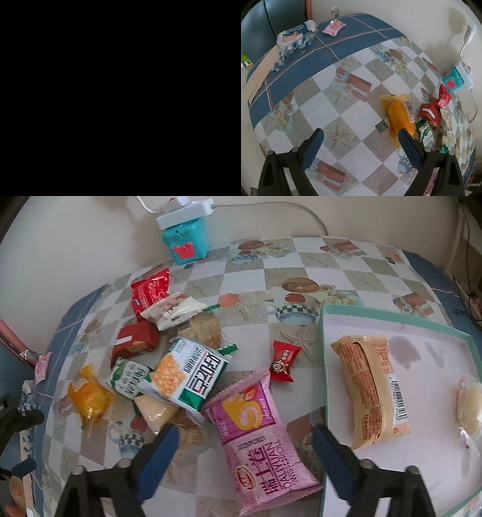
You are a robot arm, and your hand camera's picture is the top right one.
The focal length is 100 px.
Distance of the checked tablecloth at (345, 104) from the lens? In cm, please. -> 19.5 cm
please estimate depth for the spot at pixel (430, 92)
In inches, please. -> 10.1 in
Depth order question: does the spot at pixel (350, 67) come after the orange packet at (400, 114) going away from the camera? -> Yep
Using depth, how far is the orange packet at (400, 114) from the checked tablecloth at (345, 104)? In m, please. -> 0.109 m
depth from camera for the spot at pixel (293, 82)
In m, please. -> 0.191 m
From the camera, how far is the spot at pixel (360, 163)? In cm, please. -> 15.6 cm
